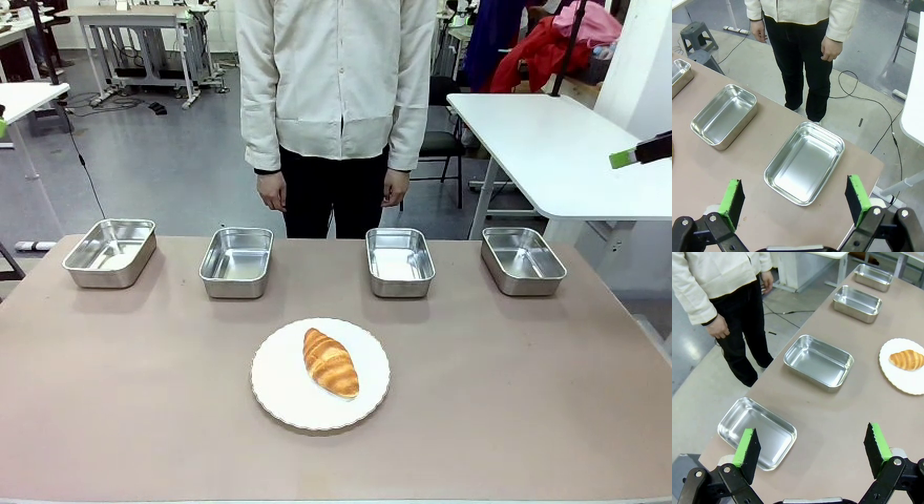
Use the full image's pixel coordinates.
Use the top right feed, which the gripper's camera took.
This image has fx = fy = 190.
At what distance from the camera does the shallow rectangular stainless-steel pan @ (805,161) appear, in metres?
Looks like 0.479 metres.
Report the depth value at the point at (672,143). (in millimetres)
Somewhere near 507 millimetres.
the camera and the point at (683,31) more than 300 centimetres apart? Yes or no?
No.
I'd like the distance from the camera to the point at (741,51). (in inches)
About 83.0 inches from the camera.
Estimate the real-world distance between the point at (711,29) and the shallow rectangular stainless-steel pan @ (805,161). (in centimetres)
Somewhere around 280.5 centimetres.
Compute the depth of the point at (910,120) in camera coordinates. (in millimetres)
536 millimetres, roughly.
